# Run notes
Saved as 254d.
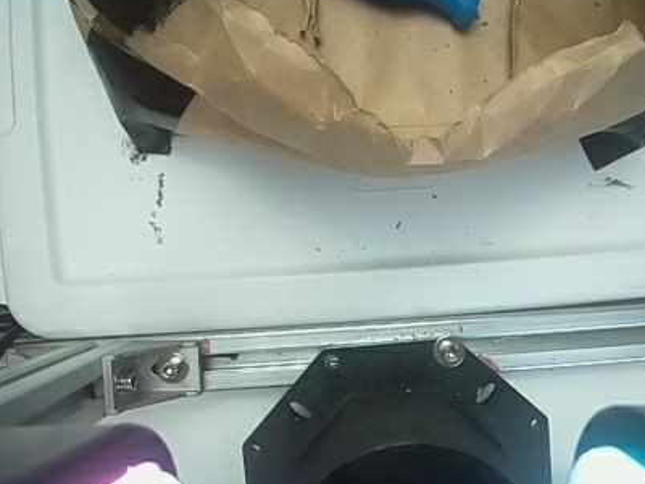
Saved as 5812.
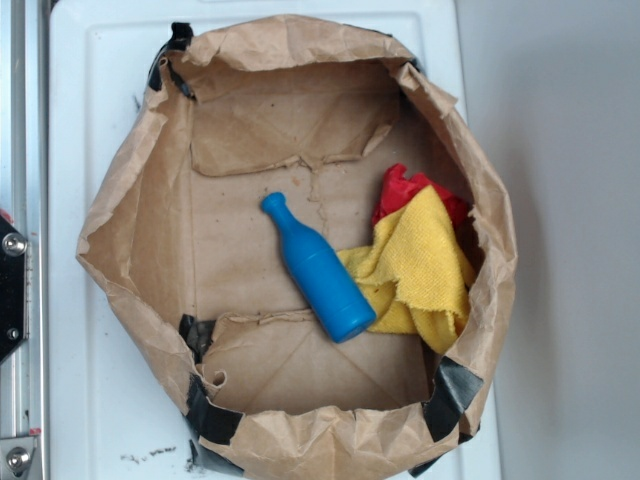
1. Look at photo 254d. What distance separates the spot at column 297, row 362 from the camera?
Around 29.3 cm.
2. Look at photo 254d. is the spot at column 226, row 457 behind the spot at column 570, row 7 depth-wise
Yes
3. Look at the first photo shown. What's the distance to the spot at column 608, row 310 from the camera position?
It's 27.8 cm away.
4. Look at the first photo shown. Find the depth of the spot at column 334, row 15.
It's 27.6 cm away.
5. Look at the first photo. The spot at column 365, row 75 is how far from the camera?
I'd say 27.4 cm.
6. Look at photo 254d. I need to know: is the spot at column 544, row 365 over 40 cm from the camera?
No
